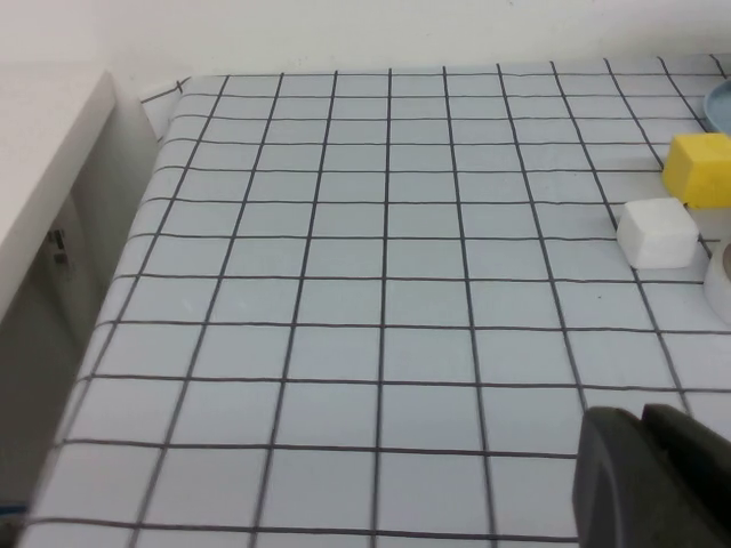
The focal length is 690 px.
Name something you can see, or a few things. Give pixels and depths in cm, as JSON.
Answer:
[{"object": "white ledge", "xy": [46, 171], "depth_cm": 49.3}]

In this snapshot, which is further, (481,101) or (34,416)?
(34,416)

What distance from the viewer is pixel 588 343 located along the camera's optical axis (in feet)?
1.18

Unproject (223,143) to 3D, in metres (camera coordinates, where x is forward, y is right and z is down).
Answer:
(0.525, -0.109, -0.103)

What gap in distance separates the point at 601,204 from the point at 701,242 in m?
0.06

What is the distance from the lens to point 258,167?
49.8 cm

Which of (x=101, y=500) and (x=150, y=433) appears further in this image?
(x=150, y=433)

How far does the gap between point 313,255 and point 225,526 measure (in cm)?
18.0

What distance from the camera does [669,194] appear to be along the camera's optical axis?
1.519 feet

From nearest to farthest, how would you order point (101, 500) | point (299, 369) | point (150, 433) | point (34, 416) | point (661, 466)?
point (661, 466)
point (101, 500)
point (150, 433)
point (299, 369)
point (34, 416)

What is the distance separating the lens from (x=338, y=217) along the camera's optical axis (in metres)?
0.45

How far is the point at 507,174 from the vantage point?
486 mm

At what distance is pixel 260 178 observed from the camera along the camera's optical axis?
1.594 feet

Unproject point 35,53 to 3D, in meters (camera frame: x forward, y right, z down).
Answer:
(0.609, -0.288, -0.198)

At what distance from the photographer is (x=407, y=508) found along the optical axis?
286mm

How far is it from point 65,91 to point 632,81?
477 mm

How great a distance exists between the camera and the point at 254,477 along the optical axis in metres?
0.30

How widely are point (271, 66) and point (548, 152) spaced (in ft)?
0.87
